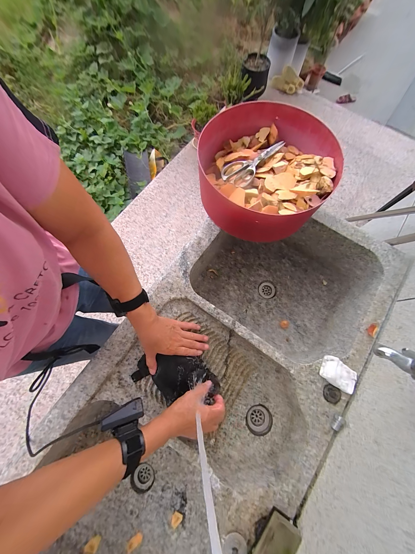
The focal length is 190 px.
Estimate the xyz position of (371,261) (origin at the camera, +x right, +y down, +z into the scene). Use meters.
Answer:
(0.476, -0.046, 0.556)

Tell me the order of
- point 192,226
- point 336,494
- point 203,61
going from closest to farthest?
point 336,494, point 192,226, point 203,61

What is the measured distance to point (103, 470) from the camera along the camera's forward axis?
10.71 inches

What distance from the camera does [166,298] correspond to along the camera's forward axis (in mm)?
500

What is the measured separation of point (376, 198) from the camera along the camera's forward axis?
1.503 meters

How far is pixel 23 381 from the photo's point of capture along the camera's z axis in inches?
45.81

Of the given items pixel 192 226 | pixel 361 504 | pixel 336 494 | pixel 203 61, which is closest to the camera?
pixel 361 504

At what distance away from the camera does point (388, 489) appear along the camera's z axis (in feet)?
0.945

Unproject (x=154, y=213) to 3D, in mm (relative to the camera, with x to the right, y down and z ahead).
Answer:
(-396, -472, 1432)

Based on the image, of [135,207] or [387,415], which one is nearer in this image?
[387,415]

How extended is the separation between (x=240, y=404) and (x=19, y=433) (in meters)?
1.342

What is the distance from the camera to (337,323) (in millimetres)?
578

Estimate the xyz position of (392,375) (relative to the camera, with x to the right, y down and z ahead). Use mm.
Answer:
(372, 199, 385)

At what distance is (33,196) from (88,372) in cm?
41.4

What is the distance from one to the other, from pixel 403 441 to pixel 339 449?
130 millimetres

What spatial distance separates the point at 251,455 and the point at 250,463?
0.044 ft

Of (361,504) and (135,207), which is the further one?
(135,207)

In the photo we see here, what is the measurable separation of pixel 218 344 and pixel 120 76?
2556 mm

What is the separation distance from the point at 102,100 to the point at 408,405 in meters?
2.661

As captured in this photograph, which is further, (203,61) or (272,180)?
(203,61)

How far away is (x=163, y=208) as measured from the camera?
1.447 metres

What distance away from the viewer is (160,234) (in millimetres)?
1392

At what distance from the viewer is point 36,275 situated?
22.3 cm
